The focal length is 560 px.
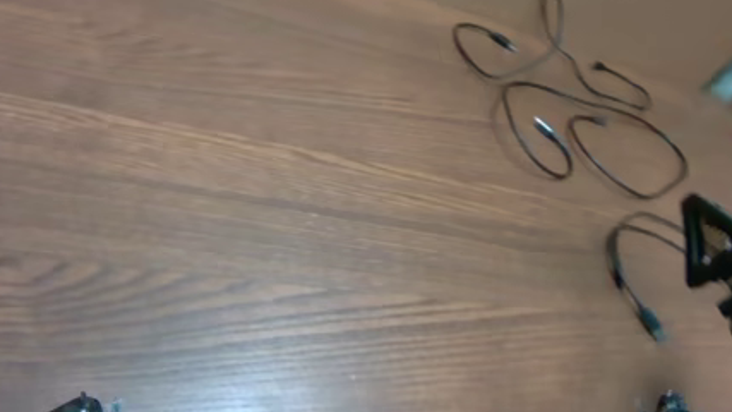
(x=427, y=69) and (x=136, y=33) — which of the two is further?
(x=427, y=69)

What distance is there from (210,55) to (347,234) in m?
0.255

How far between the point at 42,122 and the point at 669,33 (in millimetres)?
987

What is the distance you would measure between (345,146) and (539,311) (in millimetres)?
274

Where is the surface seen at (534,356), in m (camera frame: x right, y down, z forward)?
(0.168, 0.150, 0.544)

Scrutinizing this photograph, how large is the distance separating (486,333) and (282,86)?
1.140 ft

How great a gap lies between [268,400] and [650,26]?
3.006 feet

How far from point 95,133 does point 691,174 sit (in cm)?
86.1

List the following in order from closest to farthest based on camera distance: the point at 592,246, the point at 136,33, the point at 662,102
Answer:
1. the point at 136,33
2. the point at 592,246
3. the point at 662,102

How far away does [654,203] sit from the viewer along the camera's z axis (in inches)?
31.20

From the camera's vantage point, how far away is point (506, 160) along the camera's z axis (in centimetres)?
71.6

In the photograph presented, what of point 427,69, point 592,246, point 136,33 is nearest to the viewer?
point 136,33

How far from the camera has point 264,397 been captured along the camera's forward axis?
1.385ft

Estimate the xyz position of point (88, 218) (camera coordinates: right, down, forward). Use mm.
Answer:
(-223, 11, 454)

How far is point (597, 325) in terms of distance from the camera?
604mm

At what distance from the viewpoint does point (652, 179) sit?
2.719ft

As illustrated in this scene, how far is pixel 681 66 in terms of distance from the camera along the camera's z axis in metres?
1.045

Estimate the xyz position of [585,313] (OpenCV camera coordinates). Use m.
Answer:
(0.245, 0.120, 0.608)

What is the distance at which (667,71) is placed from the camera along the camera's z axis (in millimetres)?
1053

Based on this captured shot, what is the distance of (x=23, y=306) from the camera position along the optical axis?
396 millimetres

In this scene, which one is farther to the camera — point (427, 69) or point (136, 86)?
point (427, 69)

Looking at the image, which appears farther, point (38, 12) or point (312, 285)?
point (38, 12)

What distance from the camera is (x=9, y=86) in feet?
1.641
